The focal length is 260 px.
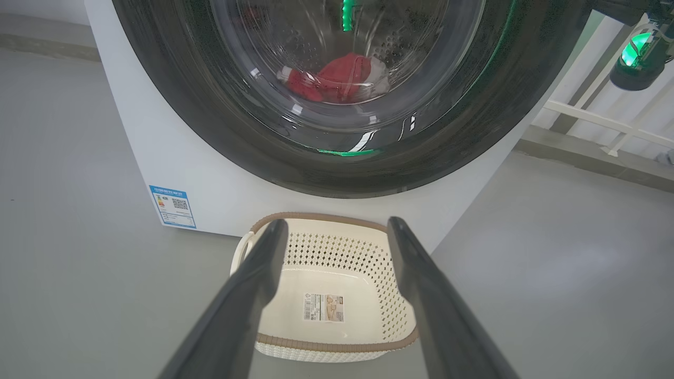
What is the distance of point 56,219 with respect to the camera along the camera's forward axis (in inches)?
19.51

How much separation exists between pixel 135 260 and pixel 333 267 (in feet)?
1.24

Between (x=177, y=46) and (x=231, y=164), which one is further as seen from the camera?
(x=231, y=164)

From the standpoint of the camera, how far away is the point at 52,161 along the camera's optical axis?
1.976 ft

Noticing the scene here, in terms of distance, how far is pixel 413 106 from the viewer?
339 mm

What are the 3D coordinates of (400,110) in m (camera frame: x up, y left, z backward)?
(0.098, -0.087, -0.347)

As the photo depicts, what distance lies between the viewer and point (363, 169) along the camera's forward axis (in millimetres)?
349

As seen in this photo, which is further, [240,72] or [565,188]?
[565,188]

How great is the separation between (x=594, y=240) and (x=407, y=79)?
35.65 inches

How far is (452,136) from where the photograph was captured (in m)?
0.31

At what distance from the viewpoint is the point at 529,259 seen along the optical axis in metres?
0.67

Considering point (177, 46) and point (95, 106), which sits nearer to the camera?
point (177, 46)

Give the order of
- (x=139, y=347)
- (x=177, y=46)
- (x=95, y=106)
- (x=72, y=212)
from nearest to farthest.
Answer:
(x=177, y=46) < (x=139, y=347) < (x=72, y=212) < (x=95, y=106)

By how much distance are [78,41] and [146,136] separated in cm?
91.2

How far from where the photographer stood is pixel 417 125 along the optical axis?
1.054 ft

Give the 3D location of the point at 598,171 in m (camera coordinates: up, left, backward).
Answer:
(0.050, -1.231, -1.147)

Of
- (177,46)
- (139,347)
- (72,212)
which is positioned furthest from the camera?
(72,212)

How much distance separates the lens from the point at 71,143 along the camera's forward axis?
65.5 cm

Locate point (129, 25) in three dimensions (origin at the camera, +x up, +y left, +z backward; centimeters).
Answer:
(16.1, 21.1, -24.9)

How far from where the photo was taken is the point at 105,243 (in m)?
0.48

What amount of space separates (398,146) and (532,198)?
84.6cm

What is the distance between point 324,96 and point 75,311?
20.78 inches

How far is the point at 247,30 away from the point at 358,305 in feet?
1.58
